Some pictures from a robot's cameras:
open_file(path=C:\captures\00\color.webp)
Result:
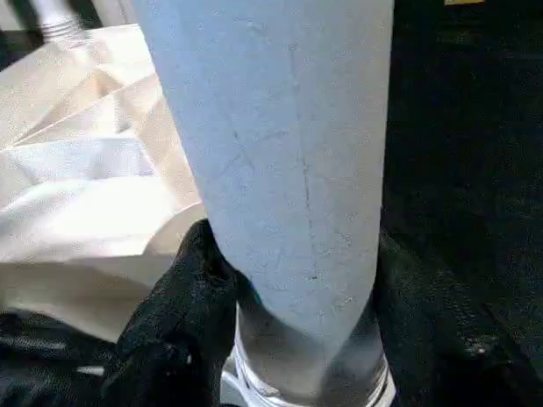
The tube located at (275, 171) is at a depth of 0.061 metres.
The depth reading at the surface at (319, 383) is 0.088 metres.
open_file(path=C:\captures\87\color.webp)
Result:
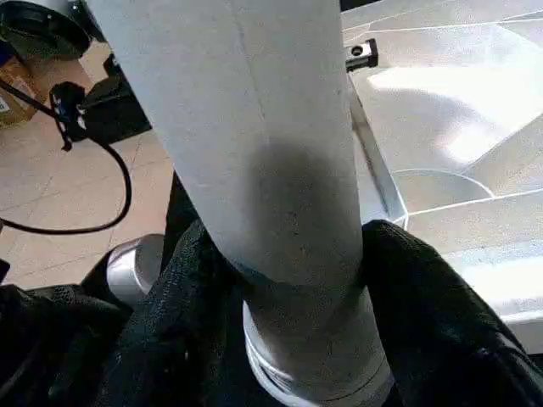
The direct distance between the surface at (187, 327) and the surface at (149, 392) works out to 0.013 metres.
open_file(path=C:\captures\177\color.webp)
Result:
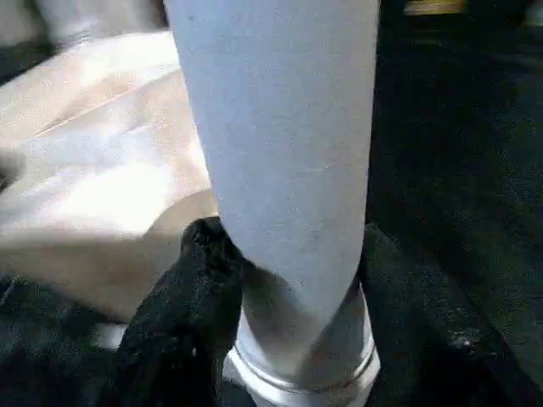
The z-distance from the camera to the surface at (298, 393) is 0.085 metres.
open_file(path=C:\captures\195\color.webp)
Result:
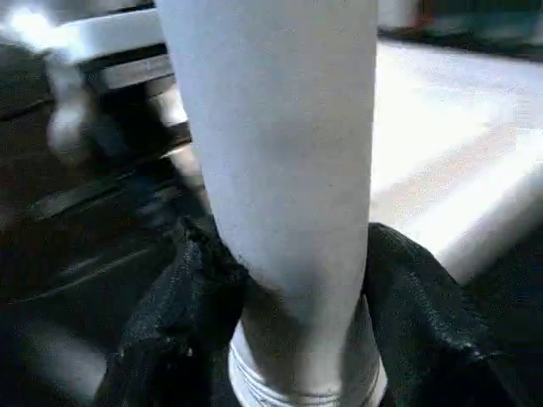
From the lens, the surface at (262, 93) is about 0.055 metres away.
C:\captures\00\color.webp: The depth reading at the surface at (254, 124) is 0.057 metres.
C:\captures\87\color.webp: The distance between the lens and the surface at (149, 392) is 0.058 metres.
